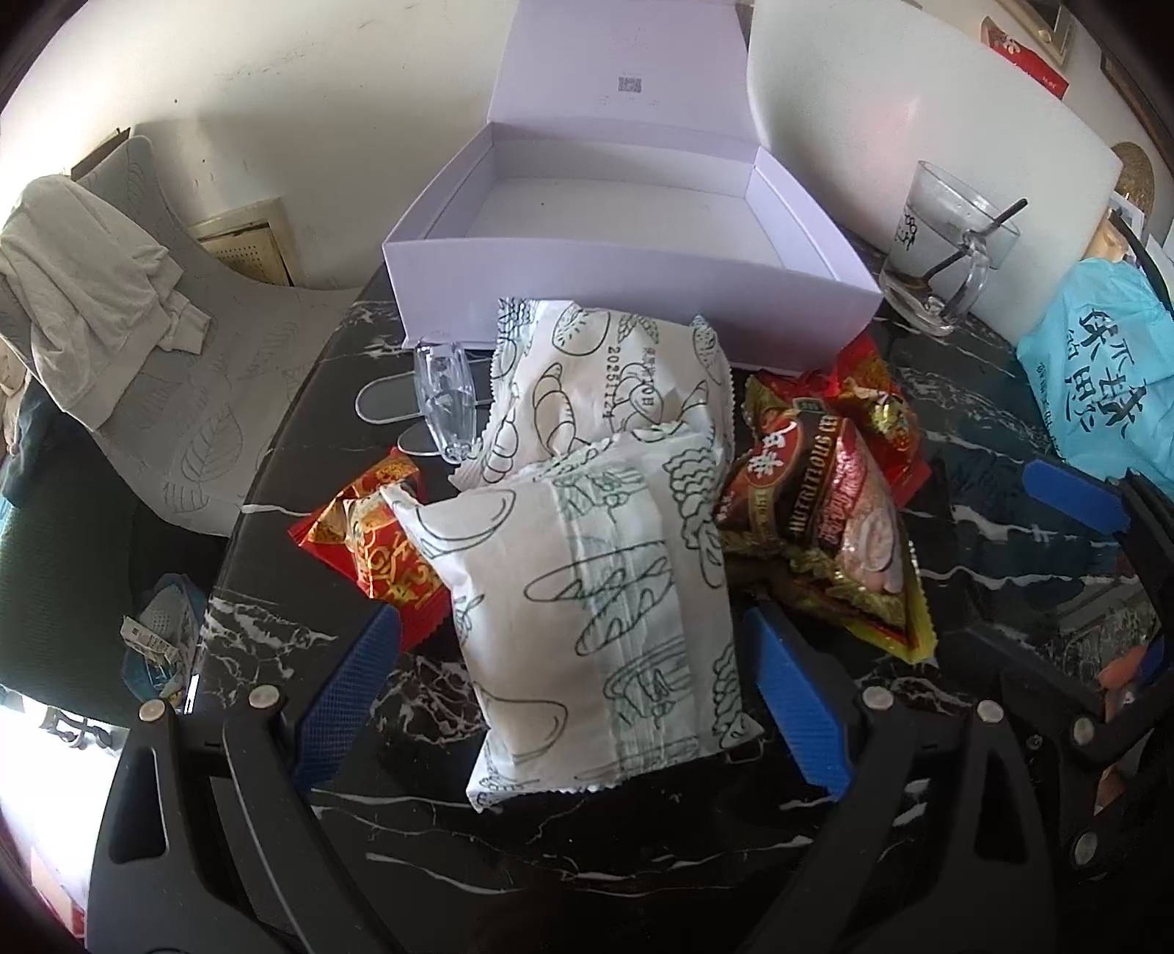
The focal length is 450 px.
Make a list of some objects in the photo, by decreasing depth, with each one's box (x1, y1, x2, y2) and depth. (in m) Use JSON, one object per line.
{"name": "lavender cardboard box", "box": [383, 0, 880, 371], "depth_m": 0.304}
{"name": "red gold snack package", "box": [757, 331, 930, 508], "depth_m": 0.162}
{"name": "white printed snack package", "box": [451, 299, 734, 490], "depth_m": 0.142}
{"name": "red gold snack package", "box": [288, 449, 451, 652], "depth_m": 0.125}
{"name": "red gold snack package", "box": [716, 376, 936, 663], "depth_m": 0.122}
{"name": "white printed snack package", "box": [382, 425, 761, 810], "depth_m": 0.089}

